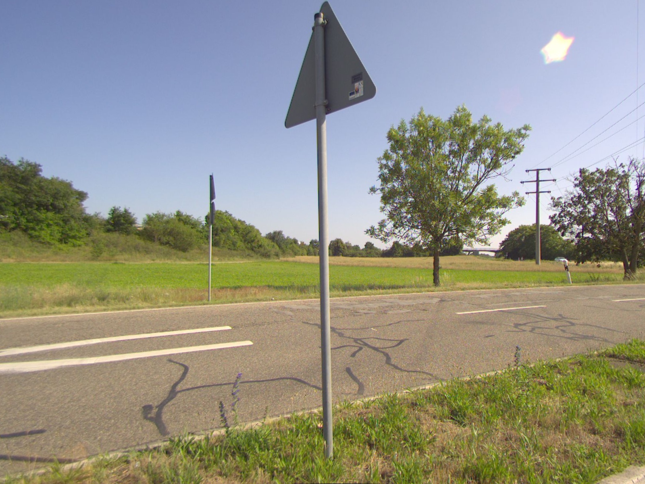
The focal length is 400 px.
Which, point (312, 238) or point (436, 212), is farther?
point (436, 212)

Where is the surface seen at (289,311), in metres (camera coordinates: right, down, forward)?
(-0.70, 1.43, 8.56)

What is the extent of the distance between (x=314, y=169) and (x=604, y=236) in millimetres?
25763

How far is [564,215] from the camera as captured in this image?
22.9m

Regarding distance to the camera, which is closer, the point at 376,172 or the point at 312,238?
the point at 312,238

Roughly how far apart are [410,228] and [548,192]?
14337mm

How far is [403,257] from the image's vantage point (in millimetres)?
76999

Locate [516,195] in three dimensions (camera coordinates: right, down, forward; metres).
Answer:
(8.04, -1.87, 16.09)

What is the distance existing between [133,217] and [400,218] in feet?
171

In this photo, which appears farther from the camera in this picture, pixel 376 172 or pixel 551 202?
pixel 551 202

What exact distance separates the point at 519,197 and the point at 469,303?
856cm

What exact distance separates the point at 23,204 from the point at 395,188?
48.2 metres

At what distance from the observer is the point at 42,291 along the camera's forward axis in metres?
10.9

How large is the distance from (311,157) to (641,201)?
24412 mm

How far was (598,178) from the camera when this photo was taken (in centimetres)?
2074

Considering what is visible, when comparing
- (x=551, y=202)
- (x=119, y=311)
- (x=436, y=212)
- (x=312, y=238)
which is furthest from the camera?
(x=551, y=202)

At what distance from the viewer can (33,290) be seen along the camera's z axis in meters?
10.7

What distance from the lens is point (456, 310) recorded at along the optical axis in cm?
867

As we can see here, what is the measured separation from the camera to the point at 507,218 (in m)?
16.6

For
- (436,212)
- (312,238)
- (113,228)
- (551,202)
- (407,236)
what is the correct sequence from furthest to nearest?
(113,228)
(551,202)
(407,236)
(436,212)
(312,238)

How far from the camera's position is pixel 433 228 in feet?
49.7

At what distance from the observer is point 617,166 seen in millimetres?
20762

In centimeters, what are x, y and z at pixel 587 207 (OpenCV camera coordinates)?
(1538, -192, 2234)
